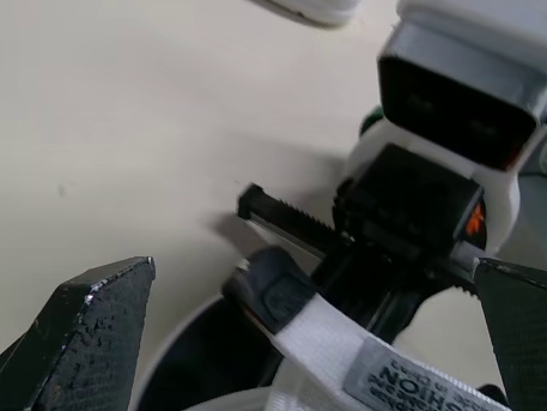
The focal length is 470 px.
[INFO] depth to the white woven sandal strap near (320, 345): 11.2 cm
